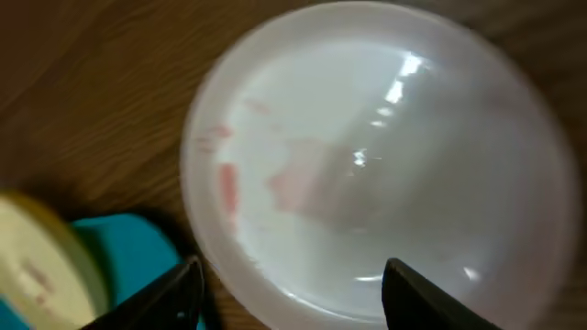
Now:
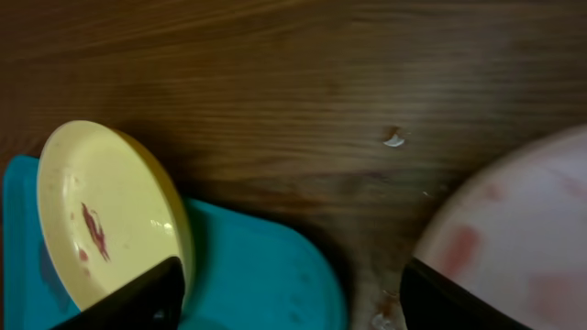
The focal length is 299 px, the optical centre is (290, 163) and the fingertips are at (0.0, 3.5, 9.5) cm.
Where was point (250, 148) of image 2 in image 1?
[98, 164]
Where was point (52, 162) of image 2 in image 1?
out of view
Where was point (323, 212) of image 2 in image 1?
[154, 193]
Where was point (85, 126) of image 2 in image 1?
out of view
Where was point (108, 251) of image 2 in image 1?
[51, 286]
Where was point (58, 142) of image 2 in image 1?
out of view
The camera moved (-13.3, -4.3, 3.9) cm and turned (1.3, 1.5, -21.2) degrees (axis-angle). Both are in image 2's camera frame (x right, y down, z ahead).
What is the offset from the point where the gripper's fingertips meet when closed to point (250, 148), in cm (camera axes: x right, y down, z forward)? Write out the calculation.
In image 1: (98, 164)
Lens distortion: small
Corrected for the turn = (98, 164) rotated by (-1.3, -1.5, 21.2) degrees = (99, 99)
Disparity in x = 99 − 250 = -151 px
Pixels from centre = 99 − 290 = -191 px
Depth = (focal length × move right − pixels from centre × move ahead) ÷ disparity = (299 × (-13.3) − (-191) × 3.9) ÷ (-151) = (-3976.7 − (-744.9)) ÷ (-151) = -3231.8 ÷ (-151) = 21.4 cm
Right of the camera = (x − centre x) × depth ÷ focal length = (250 − 290) × 21.4 ÷ 299 = -2.9 cm
Down from the camera = (y − centre y) × depth ÷ focal length = (148 − 163) × 21.4 ÷ 299 = -1.1 cm
From the fingertips = (right, down, depth) − fingertips = (-2.9, -1.1, 21.4) − (0.0, 3.5, 9.5) = (-2.9, -4.6, 11.9) cm
If I closed now, would that point be between the fingertips? no
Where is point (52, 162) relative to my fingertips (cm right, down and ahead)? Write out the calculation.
In image 1: out of view, so can't triangulate
Depth by eye ≈ 25.8 cm
Right of the camera ≈ -20.9 cm
Down from the camera ≈ -0.1 cm
From the fingertips = (right, down, depth) − fingertips = (-20.9, -0.1, 25.8) − (0.0, 3.5, 9.5) = (-20.9, -3.6, 16.3) cm
If I closed now, would that point be between the fingertips? no
